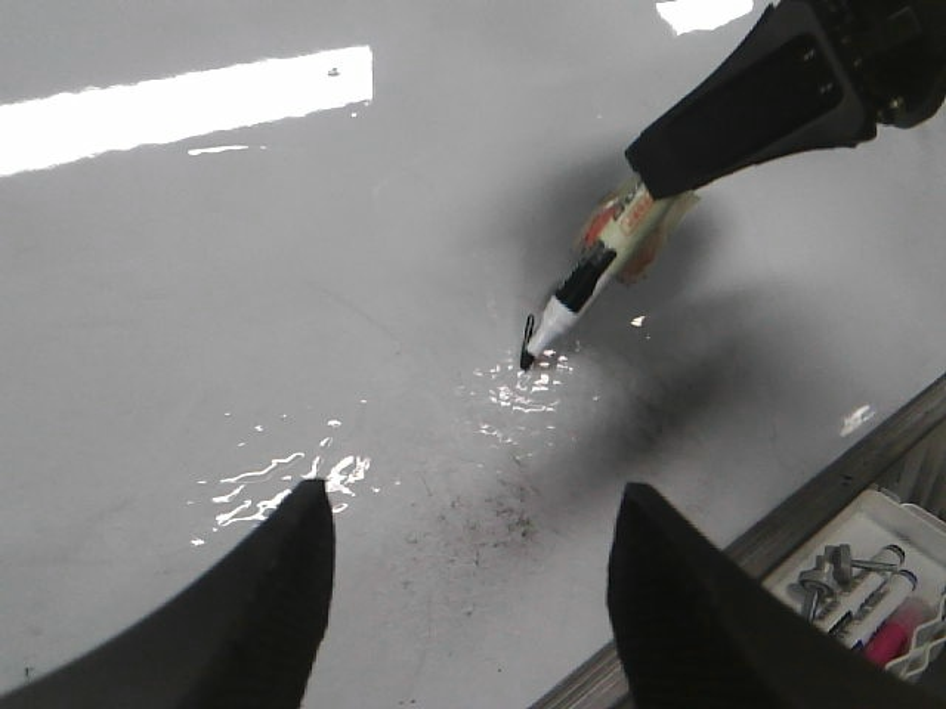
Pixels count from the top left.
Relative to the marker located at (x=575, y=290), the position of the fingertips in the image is lower.
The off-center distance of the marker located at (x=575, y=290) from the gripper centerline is 4 centimeters to the right.
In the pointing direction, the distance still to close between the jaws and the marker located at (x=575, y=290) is 17 centimeters.
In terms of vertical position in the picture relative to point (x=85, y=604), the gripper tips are further up.
